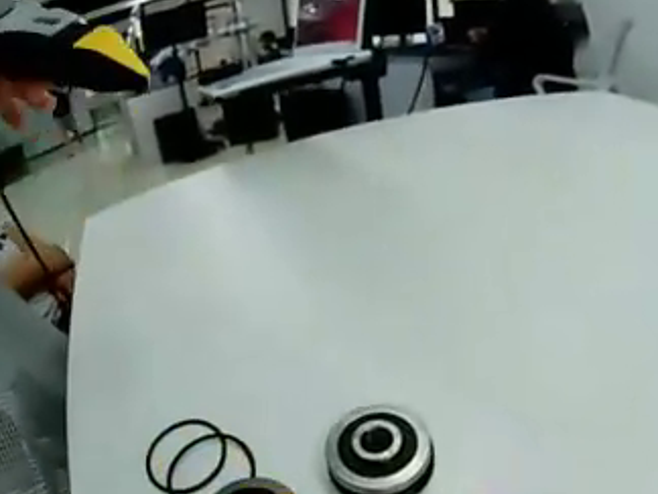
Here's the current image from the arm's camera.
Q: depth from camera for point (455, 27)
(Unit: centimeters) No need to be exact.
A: 210 centimeters
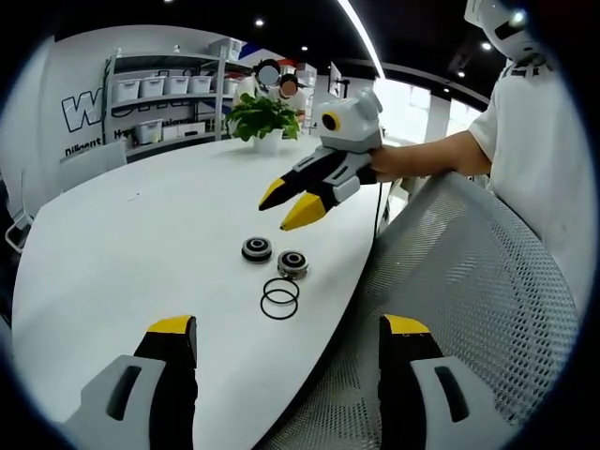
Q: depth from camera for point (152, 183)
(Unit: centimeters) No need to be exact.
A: 51 centimeters
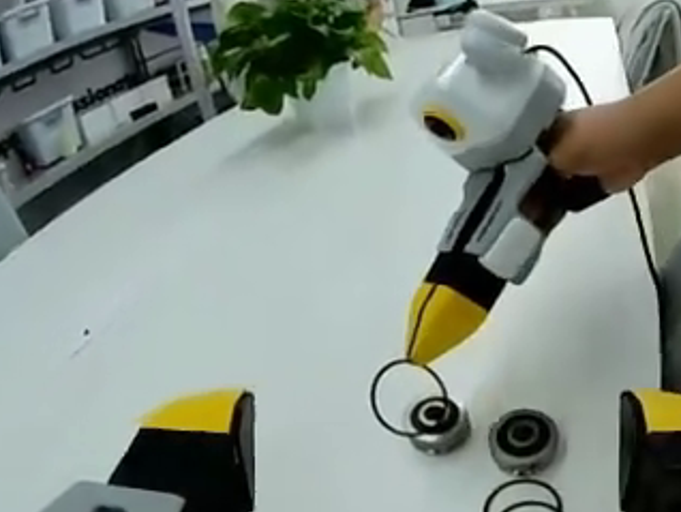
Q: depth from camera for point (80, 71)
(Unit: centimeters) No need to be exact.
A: 231 centimeters
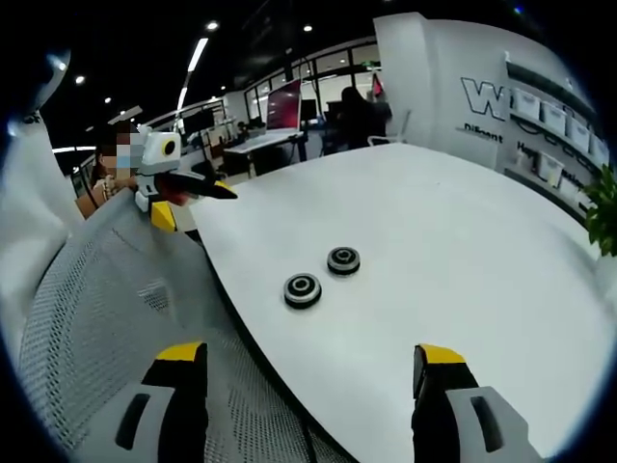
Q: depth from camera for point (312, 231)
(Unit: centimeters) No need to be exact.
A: 35 centimeters
